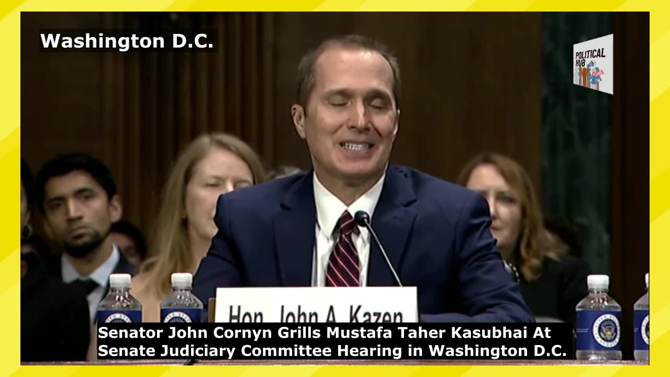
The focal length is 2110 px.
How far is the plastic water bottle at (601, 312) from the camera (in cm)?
575.4
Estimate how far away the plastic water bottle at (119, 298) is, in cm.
607.8
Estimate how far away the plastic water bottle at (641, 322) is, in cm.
596.5
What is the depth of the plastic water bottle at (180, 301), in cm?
601.2
